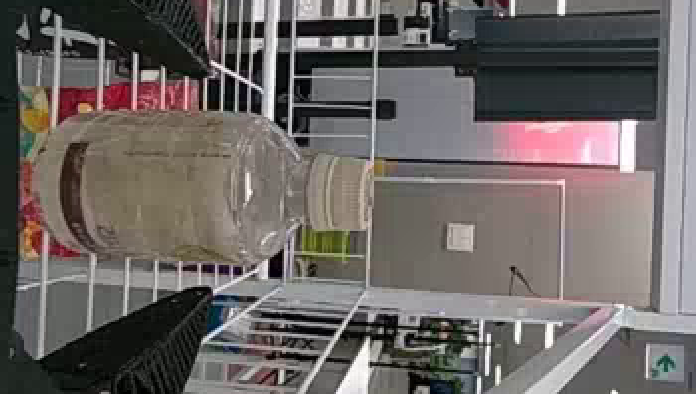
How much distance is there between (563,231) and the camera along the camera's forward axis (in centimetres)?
183.6

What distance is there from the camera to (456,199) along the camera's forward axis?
197.0 cm

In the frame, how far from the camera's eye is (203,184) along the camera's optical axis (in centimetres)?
15.7

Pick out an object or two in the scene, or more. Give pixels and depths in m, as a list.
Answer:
- bottle (170,186): 0.160 m

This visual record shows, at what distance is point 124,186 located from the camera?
0.537 ft

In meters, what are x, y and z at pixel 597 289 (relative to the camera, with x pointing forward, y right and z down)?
(1.822, 1.094, 0.406)

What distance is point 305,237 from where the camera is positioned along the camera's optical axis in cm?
179.0

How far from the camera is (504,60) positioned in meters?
1.210

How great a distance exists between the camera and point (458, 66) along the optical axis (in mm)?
1253

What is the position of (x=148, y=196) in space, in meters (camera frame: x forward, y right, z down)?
(0.162, -0.072, -0.001)

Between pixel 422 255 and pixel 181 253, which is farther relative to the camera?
pixel 422 255

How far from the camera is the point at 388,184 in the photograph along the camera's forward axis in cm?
206.3

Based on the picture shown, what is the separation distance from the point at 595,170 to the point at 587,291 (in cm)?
53.6

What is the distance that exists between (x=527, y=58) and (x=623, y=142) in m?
0.952

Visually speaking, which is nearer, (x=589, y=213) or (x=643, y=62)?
(x=643, y=62)

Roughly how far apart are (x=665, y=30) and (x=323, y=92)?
6.334 feet

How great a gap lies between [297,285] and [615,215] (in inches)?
73.18

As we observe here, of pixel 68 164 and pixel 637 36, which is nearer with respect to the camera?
pixel 68 164
